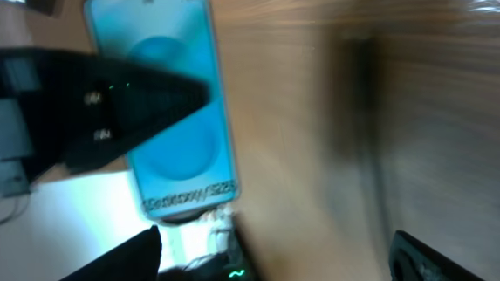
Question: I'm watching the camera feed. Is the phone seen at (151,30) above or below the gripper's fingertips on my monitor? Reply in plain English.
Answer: The phone seen at (151,30) appears above the gripper's fingertips in the image.

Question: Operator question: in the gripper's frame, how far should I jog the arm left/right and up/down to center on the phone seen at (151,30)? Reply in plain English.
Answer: The sideways and vertical offset from the gripper's axis to the phone seen at (151,30) is 71 millimeters to the left and 61 millimeters up.

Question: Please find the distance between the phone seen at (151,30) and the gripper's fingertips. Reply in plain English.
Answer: The distance from the fingertips to the phone seen at (151,30) is 136 millimeters.

